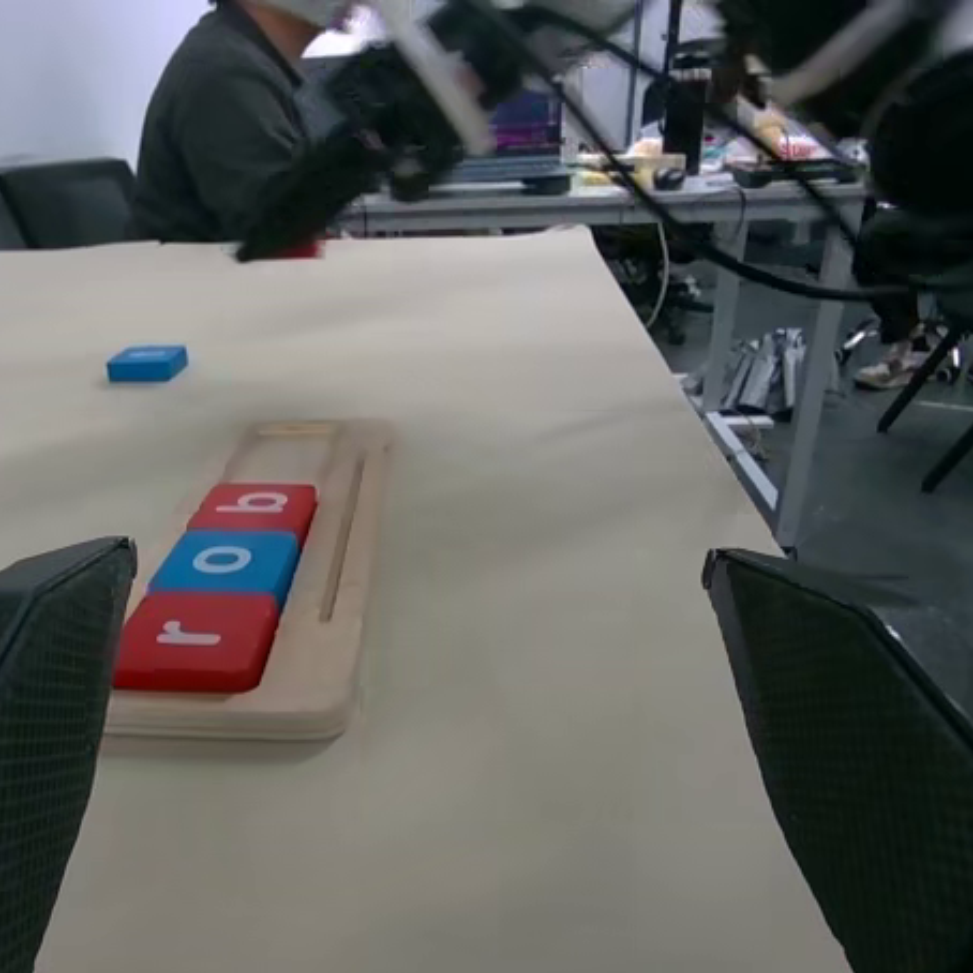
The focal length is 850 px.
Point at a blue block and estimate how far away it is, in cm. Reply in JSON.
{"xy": [211, 562], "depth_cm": 20.2}
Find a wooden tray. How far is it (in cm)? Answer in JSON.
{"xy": [305, 695], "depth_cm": 16.3}
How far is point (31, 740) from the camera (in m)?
0.069
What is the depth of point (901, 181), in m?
0.269
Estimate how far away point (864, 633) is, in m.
0.071
